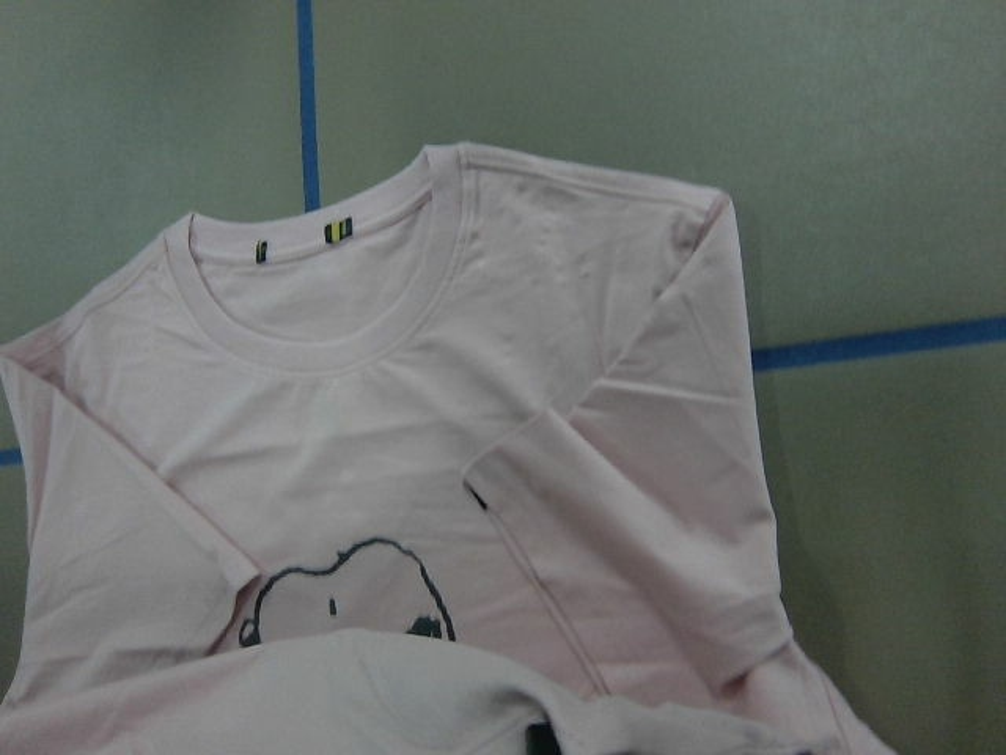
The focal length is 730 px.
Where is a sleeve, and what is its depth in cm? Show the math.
Position in the image: (631, 496)
Opposite edges: (464, 475), (757, 436)
Span in pixels = √((757 − 464)² + (475 − 436)²) = 296 px
True span ≈ 13.4 cm
Depth = focal length × true span / span in pixels = 730 × 13.4 / 296 = 33.0 cm
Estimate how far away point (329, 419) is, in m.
0.379
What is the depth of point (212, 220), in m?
0.425
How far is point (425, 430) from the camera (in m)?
0.360
